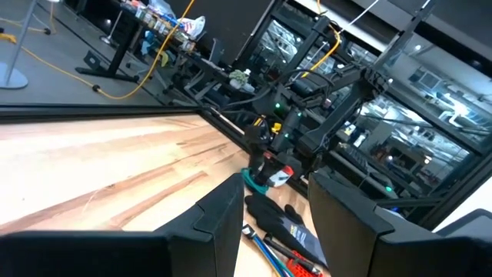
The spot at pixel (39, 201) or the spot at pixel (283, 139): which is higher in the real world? The spot at pixel (283, 139)
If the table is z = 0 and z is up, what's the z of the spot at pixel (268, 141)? 11.1 centimeters
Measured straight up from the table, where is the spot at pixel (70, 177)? 0.0 centimeters
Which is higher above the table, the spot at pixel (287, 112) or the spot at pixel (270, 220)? The spot at pixel (287, 112)
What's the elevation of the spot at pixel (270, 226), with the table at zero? 1.7 centimeters
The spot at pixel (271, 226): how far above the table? 1.9 centimeters
